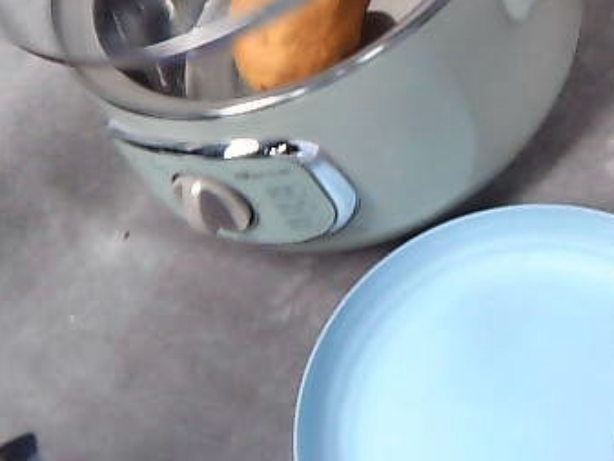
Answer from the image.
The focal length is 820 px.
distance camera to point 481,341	37.9 cm
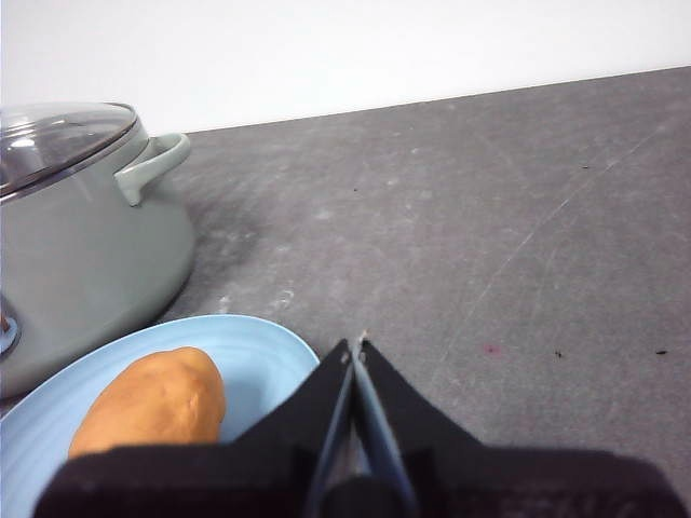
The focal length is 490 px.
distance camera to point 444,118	64.8 cm
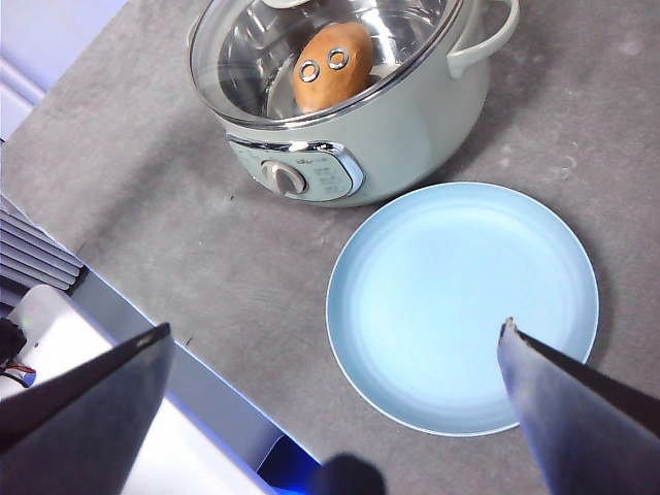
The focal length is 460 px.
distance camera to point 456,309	36.6 cm
